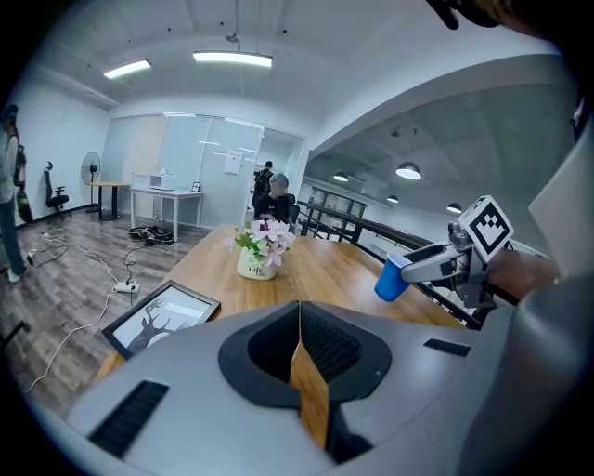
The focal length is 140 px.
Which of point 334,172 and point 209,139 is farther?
point 334,172

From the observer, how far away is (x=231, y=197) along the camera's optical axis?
282.3 cm

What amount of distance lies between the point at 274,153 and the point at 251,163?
785 millimetres

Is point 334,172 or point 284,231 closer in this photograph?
point 284,231

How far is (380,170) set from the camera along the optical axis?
4142 mm

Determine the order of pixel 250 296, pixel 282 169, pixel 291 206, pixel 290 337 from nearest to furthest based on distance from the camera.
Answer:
pixel 290 337 → pixel 250 296 → pixel 291 206 → pixel 282 169

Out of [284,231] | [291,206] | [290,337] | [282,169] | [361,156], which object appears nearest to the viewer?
[290,337]

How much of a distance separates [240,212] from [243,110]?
226.0 cm

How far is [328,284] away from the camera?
47.4cm

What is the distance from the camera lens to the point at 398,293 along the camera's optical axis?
20.5cm

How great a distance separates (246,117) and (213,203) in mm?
1982

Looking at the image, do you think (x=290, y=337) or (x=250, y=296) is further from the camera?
(x=250, y=296)

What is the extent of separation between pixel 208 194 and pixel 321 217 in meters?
4.822

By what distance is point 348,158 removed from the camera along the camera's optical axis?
175.49 inches

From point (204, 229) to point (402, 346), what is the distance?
3404 millimetres

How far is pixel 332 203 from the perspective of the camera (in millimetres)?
5558

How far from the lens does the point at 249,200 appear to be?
297.3cm

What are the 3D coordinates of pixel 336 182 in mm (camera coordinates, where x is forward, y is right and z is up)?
(5343, 1584, 2096)

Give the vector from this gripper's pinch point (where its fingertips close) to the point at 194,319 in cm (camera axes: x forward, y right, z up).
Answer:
(10.0, -20.7, -11.1)

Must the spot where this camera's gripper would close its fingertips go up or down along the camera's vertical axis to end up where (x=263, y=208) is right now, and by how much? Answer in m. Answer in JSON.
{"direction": "up", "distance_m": 0.343}

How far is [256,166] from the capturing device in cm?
319.6

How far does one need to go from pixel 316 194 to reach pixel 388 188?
2.821 metres

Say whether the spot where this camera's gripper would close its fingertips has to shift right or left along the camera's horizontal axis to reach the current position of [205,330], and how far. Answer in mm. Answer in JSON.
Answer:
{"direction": "left", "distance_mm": 55}

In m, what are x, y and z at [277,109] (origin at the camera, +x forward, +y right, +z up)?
(2.422, -0.436, 2.724)

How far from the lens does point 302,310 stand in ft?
0.332

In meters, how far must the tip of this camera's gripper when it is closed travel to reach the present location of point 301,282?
0.361

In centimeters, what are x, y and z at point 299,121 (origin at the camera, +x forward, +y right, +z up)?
(261.8, 4.8, 252.4)
